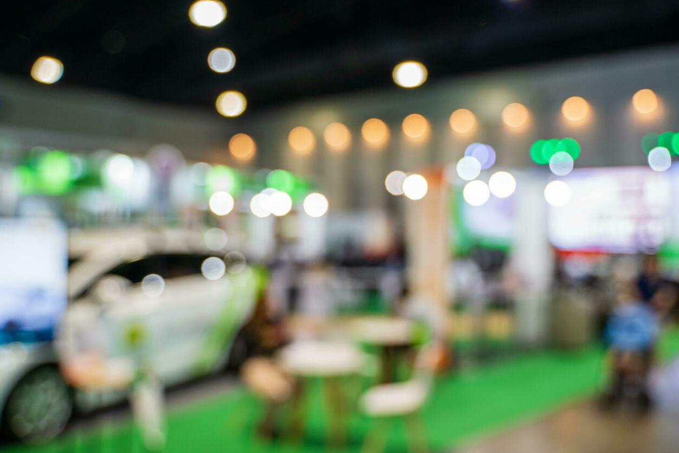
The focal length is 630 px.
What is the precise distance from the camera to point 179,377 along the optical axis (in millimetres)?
5346

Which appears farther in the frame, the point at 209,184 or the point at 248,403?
the point at 209,184

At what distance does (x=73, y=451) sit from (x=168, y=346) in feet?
3.92

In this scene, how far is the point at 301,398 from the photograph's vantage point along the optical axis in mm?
4596

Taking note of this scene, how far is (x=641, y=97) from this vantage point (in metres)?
5.94

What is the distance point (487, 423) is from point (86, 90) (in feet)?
28.6

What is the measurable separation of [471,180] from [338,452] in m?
5.94

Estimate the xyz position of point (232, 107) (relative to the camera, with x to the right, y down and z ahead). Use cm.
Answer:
(-209, -234, 1236)

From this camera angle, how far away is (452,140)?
10557 mm

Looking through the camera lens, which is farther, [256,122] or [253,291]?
[256,122]

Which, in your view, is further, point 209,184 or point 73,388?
point 209,184

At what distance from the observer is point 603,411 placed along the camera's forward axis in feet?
17.2

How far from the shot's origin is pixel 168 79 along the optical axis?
10.5 m

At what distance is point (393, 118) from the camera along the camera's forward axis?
11387 mm

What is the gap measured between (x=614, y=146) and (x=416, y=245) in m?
2.26

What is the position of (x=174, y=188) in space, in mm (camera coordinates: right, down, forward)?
(-1607, -365, 6141)

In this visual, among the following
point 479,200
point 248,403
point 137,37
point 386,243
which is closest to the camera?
point 248,403

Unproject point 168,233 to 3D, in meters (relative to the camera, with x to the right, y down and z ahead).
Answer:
(-1.51, 0.06, 5.61)

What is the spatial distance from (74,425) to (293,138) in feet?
28.3

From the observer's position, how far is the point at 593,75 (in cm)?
775

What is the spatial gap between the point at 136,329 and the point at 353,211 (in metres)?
7.48

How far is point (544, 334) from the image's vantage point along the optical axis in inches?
317

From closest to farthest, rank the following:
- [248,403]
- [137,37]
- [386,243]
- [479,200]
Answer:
[248,403], [137,37], [479,200], [386,243]
